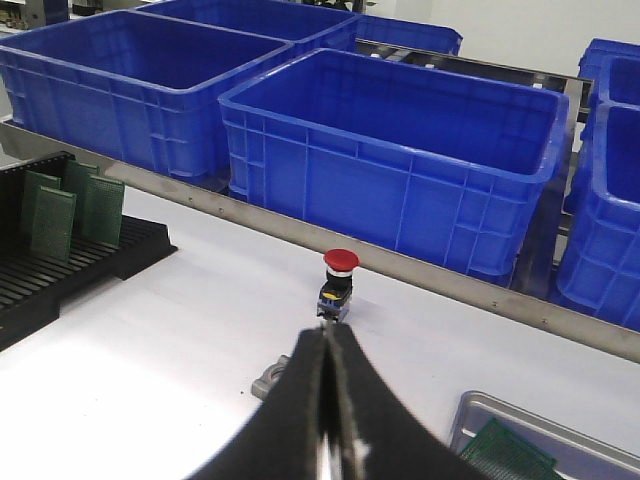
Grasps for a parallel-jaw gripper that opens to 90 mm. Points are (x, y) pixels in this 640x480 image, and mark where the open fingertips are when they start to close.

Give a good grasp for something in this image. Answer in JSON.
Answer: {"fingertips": [[312, 276], [364, 285]]}

